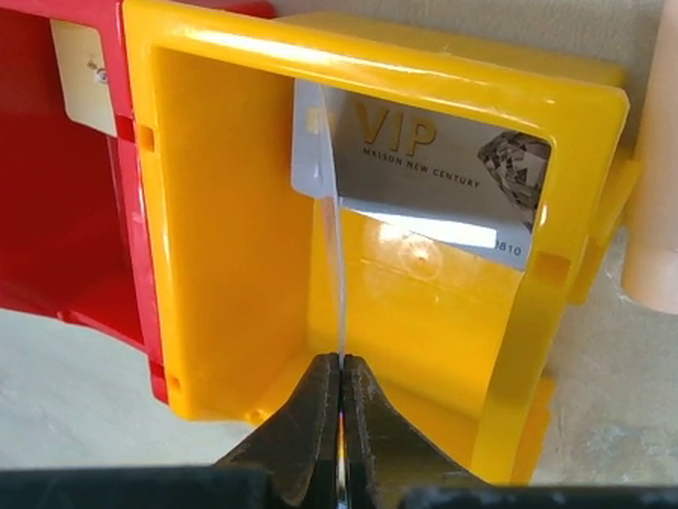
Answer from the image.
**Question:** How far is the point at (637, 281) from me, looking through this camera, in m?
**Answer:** Around 0.162 m.

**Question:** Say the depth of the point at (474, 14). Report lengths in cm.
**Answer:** Around 18.3 cm.

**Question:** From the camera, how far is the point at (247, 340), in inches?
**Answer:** Roughly 9.1 in.

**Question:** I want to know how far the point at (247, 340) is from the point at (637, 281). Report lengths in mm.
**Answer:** I'd say 139 mm.

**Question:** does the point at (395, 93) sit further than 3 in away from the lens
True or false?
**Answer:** true

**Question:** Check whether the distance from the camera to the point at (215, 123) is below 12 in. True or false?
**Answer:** true

